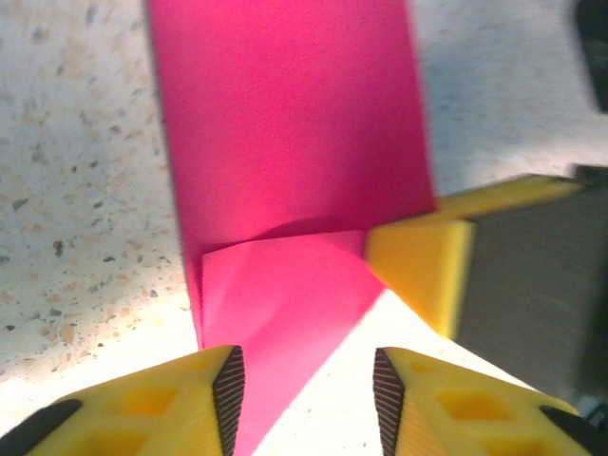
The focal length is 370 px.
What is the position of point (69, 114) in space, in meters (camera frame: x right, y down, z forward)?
(-0.062, -0.030, 0.096)

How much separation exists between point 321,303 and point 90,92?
0.343ft

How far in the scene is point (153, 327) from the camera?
11.6cm

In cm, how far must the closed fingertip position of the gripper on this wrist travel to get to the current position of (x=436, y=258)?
4.4

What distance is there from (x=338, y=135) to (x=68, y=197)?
93 mm

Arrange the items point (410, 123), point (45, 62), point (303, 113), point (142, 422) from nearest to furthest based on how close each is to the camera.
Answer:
point (142, 422), point (45, 62), point (303, 113), point (410, 123)

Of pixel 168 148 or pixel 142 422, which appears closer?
pixel 142 422

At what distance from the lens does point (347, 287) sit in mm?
149

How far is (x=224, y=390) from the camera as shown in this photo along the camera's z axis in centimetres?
7.6

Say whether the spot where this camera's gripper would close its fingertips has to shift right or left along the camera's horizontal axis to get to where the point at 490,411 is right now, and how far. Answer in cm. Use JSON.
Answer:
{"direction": "right", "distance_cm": 3.2}

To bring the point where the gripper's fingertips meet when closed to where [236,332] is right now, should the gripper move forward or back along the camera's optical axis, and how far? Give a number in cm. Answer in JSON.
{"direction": "forward", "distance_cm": 3.9}

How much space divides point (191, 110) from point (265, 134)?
0.085 feet

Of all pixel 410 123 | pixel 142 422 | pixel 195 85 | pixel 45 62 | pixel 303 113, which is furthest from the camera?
pixel 410 123

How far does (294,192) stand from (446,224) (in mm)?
57

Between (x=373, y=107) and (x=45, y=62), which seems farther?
(x=373, y=107)

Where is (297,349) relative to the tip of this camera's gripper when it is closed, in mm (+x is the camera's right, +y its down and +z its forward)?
(-4, 14, 54)

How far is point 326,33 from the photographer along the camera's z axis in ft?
0.44

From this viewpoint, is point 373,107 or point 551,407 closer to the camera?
point 551,407

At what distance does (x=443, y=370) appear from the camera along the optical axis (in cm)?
7.4

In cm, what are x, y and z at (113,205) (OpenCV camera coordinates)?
(-5.4, -0.6, 10.5)

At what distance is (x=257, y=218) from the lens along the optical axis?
13.0 cm

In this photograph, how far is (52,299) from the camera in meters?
0.10

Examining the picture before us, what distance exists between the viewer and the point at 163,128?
11.0 centimetres

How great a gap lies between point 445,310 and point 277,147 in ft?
0.25

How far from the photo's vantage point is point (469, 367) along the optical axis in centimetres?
22.5

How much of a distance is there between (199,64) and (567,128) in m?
0.26

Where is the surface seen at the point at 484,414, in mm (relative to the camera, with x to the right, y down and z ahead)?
(33, 34, 67)
